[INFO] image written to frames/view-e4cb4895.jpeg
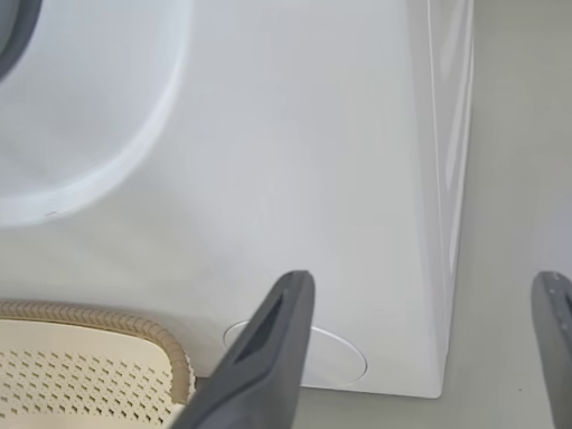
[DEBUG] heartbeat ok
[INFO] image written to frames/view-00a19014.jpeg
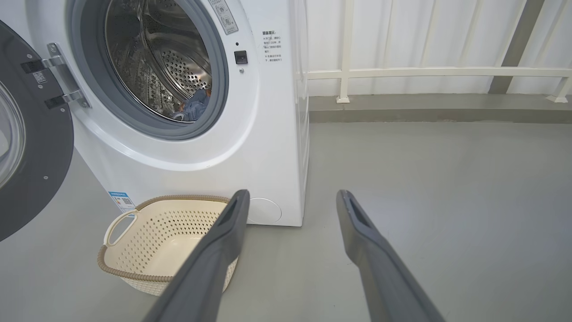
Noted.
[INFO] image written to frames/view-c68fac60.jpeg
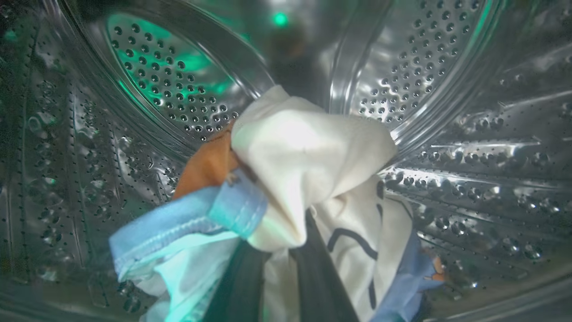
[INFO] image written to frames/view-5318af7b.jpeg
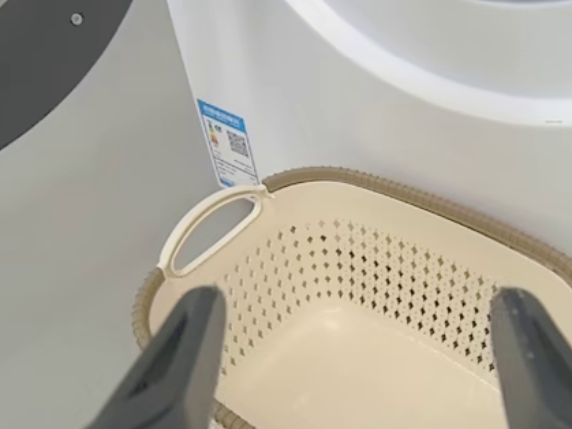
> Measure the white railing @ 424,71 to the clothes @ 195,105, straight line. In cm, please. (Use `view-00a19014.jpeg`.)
Best guess: 108.0 centimeters.
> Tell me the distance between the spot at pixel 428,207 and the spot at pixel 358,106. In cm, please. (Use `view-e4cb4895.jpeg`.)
Close to 7.6 centimeters.
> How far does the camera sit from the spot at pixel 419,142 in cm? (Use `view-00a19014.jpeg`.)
It's 93.3 centimeters away.
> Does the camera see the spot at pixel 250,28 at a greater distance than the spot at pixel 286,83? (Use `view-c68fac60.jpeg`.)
No
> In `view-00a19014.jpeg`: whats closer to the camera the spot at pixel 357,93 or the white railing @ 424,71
It's the white railing @ 424,71.
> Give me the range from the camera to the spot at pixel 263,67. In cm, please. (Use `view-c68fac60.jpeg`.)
Estimated at 26.0 centimeters.
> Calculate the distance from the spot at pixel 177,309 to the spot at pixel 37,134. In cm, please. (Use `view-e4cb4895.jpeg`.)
The distance is about 14.0 centimeters.
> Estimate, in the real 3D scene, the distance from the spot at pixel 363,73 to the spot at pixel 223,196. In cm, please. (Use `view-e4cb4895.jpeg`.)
Best guess: 10.9 centimeters.
